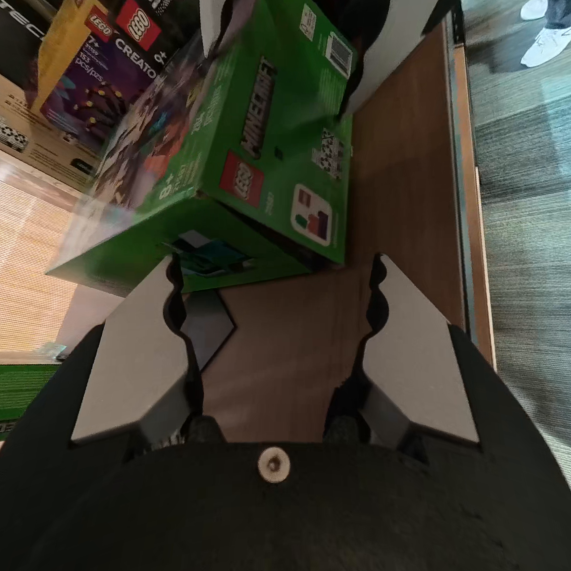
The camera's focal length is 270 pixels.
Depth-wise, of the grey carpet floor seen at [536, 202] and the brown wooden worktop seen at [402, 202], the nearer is the brown wooden worktop.
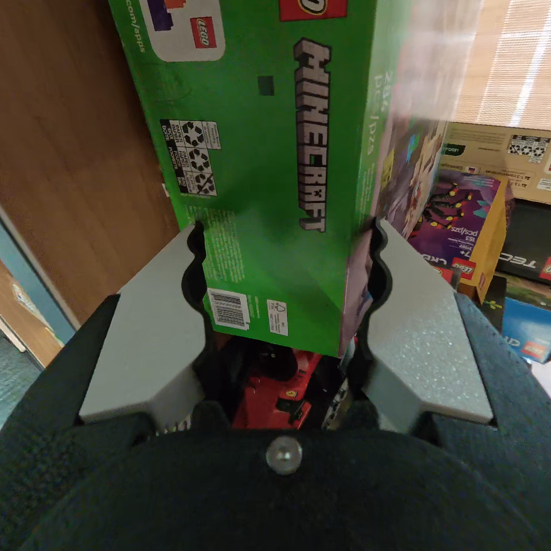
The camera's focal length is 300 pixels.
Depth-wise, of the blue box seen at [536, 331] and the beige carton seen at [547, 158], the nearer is the beige carton.
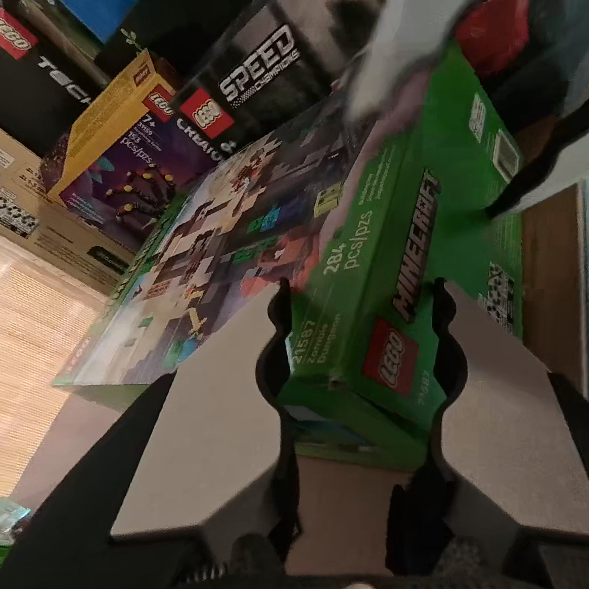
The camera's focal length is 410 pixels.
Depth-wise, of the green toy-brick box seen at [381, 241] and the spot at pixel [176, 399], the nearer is the spot at pixel [176, 399].
